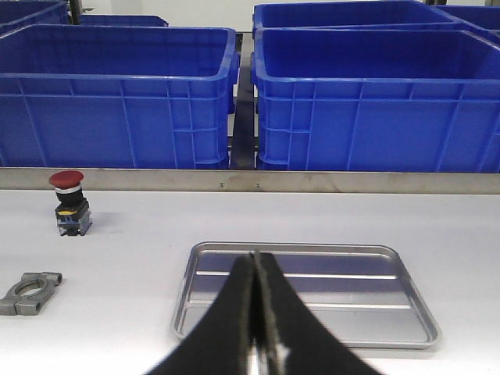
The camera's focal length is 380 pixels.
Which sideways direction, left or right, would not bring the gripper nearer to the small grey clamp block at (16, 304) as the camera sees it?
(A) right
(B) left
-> (A) right
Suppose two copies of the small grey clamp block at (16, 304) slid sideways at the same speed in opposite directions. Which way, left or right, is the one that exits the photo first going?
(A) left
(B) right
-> (A) left
